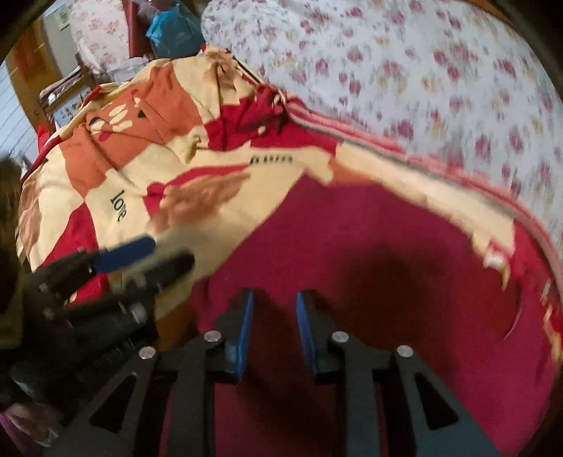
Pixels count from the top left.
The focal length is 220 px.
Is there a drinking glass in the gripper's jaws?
No, there is no drinking glass in the gripper's jaws.
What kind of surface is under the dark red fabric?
Patterned bedding in cream, red and orange
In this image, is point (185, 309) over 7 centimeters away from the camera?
yes
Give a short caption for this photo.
Gripper over a crumpled dark red cloth
